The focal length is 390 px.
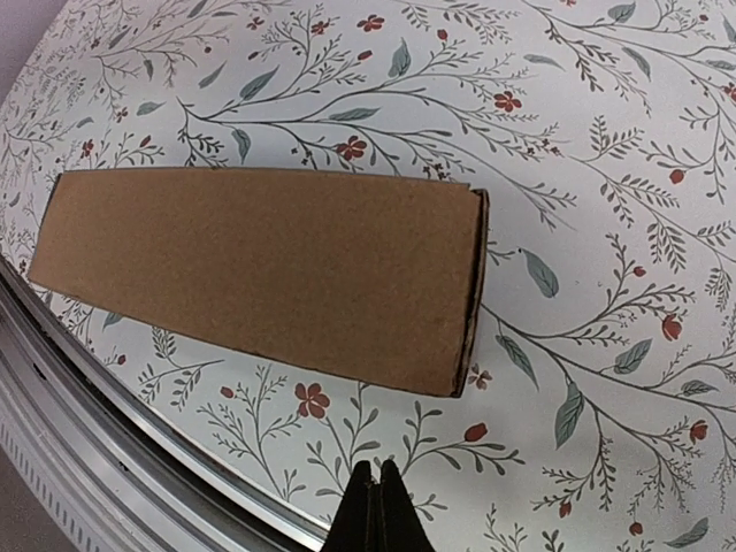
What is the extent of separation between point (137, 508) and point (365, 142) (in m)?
0.27

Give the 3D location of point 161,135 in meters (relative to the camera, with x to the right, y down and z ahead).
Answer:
(-0.149, -0.099, 0.243)

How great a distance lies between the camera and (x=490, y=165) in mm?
185

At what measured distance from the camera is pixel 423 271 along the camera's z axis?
9.0 cm

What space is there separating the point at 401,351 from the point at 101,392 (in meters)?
0.26

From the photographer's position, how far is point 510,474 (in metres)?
0.16

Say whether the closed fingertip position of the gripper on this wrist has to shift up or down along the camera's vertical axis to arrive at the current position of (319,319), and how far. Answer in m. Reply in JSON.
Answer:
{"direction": "up", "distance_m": 0.042}

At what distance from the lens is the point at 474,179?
0.18 m

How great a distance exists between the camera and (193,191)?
0.11m

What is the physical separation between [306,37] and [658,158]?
22.8cm

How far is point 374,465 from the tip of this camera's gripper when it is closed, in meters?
0.09

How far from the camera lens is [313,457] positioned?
0.18 meters

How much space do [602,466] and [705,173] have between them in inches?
6.46

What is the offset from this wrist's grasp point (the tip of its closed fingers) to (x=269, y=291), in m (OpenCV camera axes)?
(-0.026, -0.048, 0.003)

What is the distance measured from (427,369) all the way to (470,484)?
0.11m

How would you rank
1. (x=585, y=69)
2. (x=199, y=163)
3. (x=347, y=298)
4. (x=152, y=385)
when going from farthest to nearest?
(x=199, y=163), (x=152, y=385), (x=585, y=69), (x=347, y=298)

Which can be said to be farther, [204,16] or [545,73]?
[204,16]

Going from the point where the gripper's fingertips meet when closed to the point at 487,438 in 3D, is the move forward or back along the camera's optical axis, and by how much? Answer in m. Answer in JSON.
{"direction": "forward", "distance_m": 0.069}

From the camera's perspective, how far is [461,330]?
0.09 m

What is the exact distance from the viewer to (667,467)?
13.7 cm

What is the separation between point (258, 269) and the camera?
98 millimetres

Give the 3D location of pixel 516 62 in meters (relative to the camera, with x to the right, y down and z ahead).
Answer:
(0.084, -0.120, 0.191)

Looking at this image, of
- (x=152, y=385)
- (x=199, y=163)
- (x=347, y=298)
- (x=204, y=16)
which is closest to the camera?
(x=347, y=298)

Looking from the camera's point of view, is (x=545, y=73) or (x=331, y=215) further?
(x=545, y=73)

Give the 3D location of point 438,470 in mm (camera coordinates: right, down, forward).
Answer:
(32, 91, 164)

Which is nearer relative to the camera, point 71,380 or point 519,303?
point 519,303

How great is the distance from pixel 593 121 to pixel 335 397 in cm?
19.6
